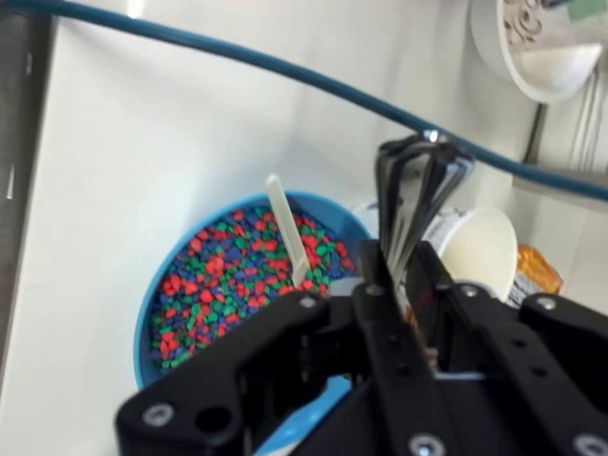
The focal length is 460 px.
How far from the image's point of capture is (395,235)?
15.0 centimetres

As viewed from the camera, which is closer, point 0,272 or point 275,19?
point 275,19

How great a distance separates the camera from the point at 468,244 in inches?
13.47

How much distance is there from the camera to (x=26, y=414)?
0.29 metres

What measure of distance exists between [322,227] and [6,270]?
3.224 ft

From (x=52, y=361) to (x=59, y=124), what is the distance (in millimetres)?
147

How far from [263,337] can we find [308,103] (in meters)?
0.27

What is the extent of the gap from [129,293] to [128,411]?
23.9 centimetres

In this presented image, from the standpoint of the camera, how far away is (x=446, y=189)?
0.14m

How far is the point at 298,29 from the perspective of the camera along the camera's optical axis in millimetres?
329

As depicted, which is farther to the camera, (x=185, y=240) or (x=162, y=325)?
(x=162, y=325)

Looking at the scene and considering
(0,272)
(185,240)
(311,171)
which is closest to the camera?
(185,240)

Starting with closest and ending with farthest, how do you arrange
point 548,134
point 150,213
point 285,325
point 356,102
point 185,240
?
point 285,325 → point 185,240 → point 356,102 → point 150,213 → point 548,134

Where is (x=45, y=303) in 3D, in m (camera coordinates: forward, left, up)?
(0.283, 0.157, -0.046)

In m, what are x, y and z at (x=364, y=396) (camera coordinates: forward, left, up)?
(0.089, -0.012, -0.032)

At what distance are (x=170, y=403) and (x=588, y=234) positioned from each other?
608 millimetres

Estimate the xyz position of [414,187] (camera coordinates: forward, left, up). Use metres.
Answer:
(0.146, -0.035, 0.013)

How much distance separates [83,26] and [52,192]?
0.10 meters

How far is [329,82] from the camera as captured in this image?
0.27 metres

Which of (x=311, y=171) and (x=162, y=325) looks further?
(x=311, y=171)

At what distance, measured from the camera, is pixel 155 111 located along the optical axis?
0.954 ft

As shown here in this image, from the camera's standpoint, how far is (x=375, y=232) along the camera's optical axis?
1.121ft

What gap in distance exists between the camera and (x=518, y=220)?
50.2 centimetres
